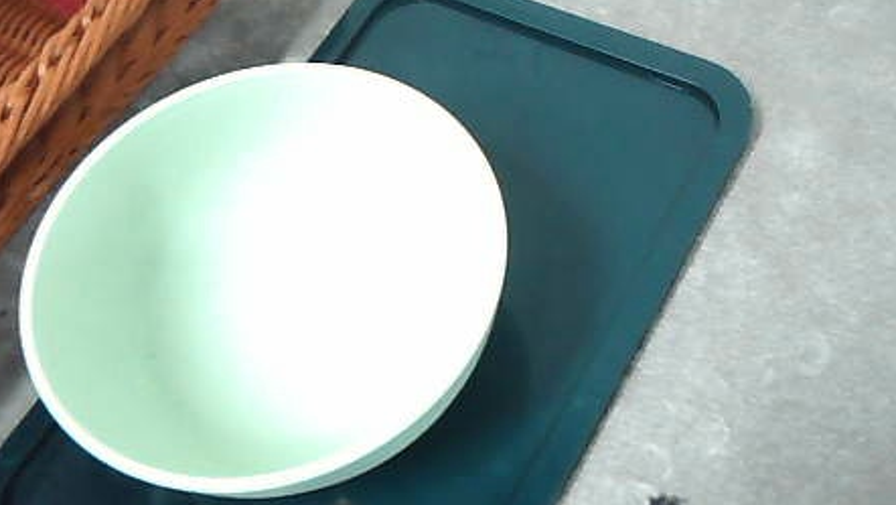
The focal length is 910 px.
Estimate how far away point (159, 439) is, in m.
0.247
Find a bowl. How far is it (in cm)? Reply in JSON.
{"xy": [262, 284], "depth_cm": 30.1}
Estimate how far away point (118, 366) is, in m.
0.264
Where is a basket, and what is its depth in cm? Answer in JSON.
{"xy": [15, 102], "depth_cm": 28.1}
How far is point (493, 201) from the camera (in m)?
0.246
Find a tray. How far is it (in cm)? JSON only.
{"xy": [613, 136], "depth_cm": 32.6}
